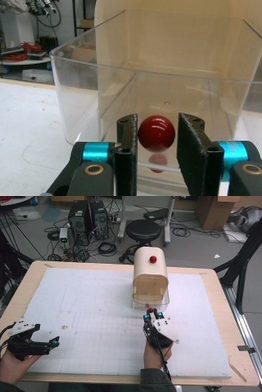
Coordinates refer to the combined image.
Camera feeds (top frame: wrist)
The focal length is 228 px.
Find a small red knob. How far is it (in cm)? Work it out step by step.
Pixel: (155, 133)
Edges: (156, 115), (156, 151)
Apparent size = 151 - 115 = 36 px
True size ≈ 1.9 cm
Distance = focal length * true size / apparent size = 228 * 1.9 / 36 = 12.0 cm
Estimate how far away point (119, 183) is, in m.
0.081
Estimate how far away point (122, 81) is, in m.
0.112
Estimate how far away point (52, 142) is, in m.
0.312
